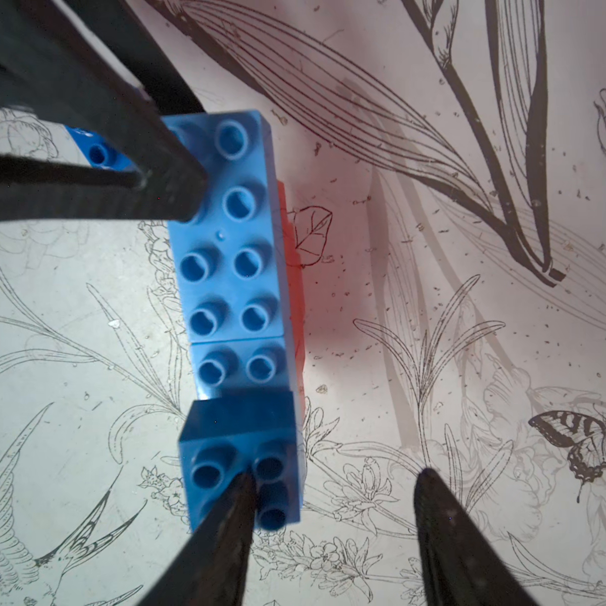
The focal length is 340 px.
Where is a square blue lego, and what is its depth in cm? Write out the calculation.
Position in the image: (240, 434)
Opposite edges: (181, 467), (298, 459)
Apparent size = √((298 - 181)² + (467 - 459)²) = 117 px
Actual size ≈ 3.2 cm
Depth = focal length × actual size / apparent size = 340 × 3.2 / 117 = 9.3 cm
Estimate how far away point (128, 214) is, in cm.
8.3
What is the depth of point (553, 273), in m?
0.187
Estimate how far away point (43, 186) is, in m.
0.071
